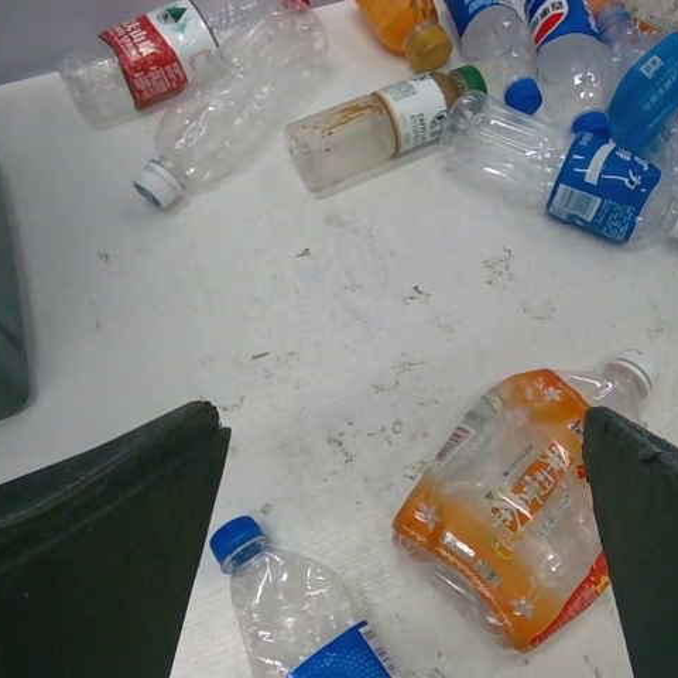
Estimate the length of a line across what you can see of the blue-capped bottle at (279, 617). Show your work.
True span ≈ 5.9 cm
Edges: (244, 640), (340, 580)
Span in pixels = √((340 − 244)² + (640 − 580)²) = 113 px
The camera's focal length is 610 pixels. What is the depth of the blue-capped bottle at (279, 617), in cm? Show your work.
Distance from the camera = focal length × true span / span in pixels = 610 × 5.9 / 113 = 31.8 cm
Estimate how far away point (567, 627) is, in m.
0.36
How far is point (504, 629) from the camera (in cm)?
30.4
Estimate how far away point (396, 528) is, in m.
0.34
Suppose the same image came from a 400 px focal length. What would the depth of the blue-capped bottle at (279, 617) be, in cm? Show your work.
Distance from the camera = focal length × true span / span in pixels = 400 × 5.9 / 113 = 20.9 cm
